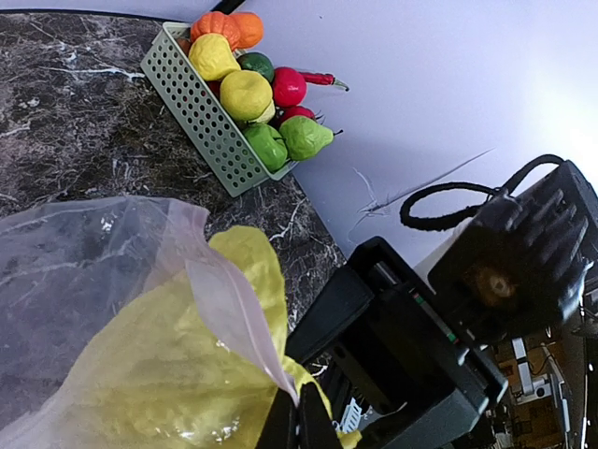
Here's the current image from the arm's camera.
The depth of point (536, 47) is 44cm.
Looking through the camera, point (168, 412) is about 10cm away.
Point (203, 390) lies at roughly 10cm from the camera.
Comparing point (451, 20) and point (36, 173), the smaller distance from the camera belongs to point (36, 173).
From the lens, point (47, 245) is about 24cm away.
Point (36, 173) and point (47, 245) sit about 8cm from each other.
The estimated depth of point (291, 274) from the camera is 53cm.
